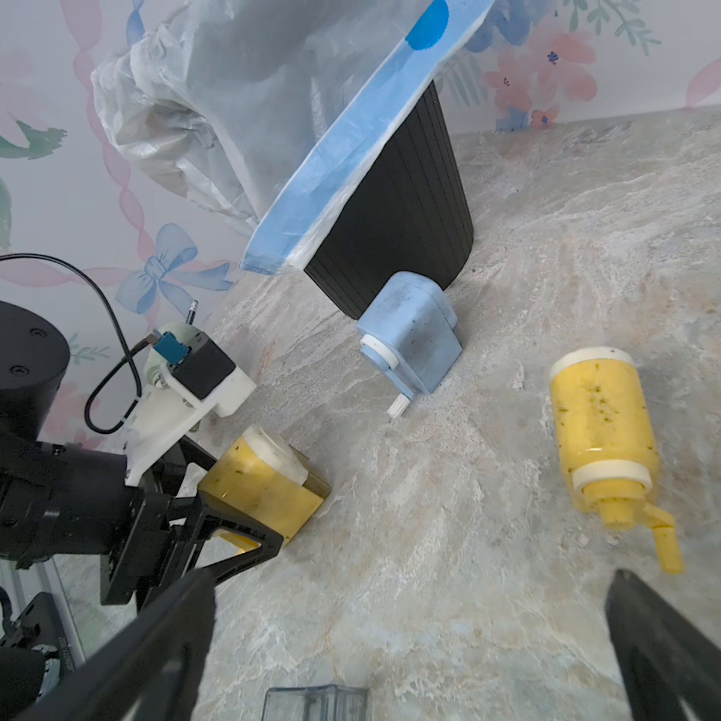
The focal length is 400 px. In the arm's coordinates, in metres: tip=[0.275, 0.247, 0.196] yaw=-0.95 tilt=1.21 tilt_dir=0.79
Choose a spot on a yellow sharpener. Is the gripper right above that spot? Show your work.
Yellow sharpener: at (264, 479)
Where the gripper would land: (554, 671)
Offset right in the picture ≈ -0.180 m
Offset up in the picture ≈ 0.109 m
Picture right, in the arm's axes = (cos(yaw), sin(yaw)) = (cos(-0.95), sin(-0.95)) = (0.582, -0.813)
Picture up, in the arm's axes = (-sin(yaw), cos(yaw)) = (0.813, 0.582)
Move = offset right × picture right + offset up × picture up = -0.180 × (0.582, -0.813) + 0.109 × (0.813, 0.582) = (-0.016, 0.210) m
Target = tip + move = (0.275, 0.247) + (-0.016, 0.210) = (0.259, 0.457) m
Distance to move = √((-0.016)² + 0.210²) = 0.211 m
Lined up (within 0.02 m)? 0.211 ≥ 0.02, so no
